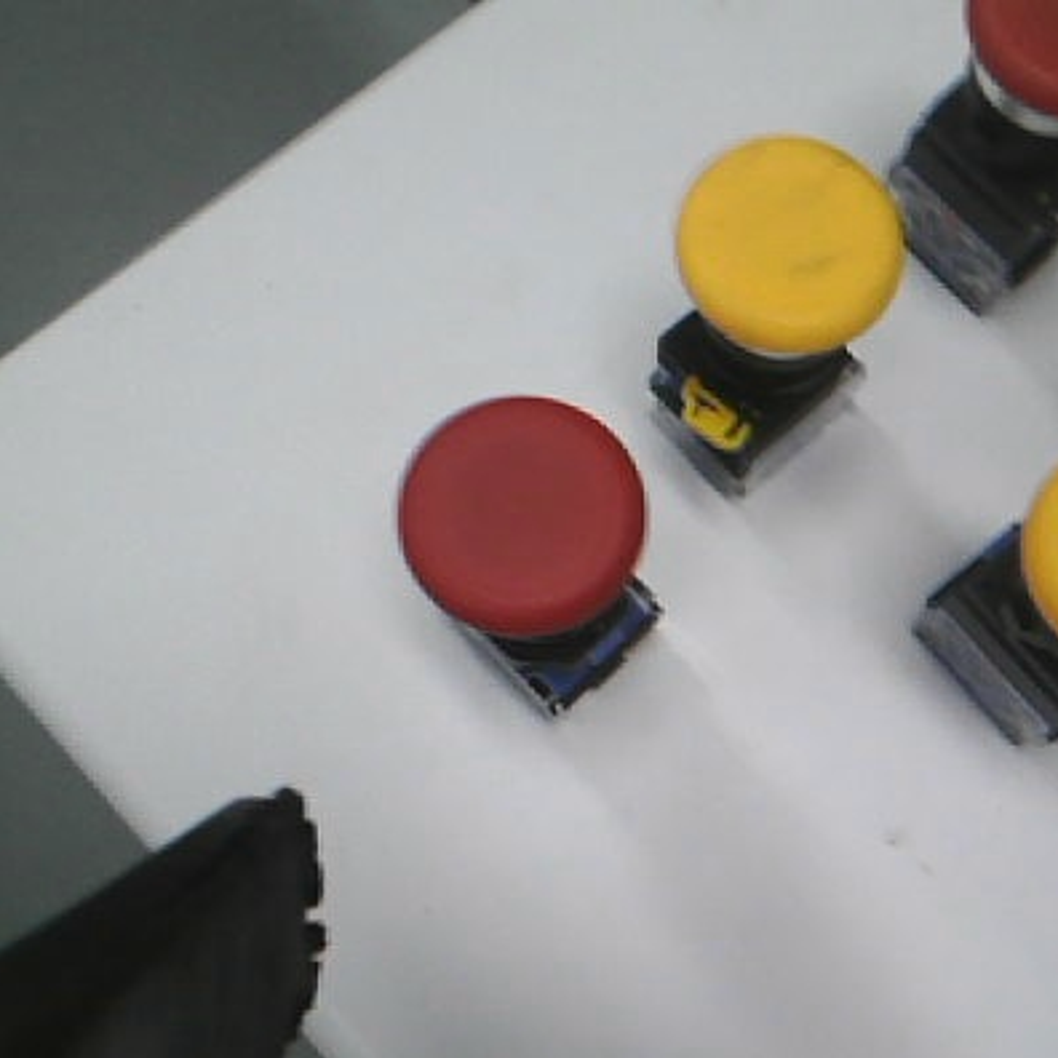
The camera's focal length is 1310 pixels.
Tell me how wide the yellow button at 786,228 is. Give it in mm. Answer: It's about 37mm across.
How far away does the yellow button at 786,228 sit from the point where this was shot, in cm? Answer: 21.7cm.
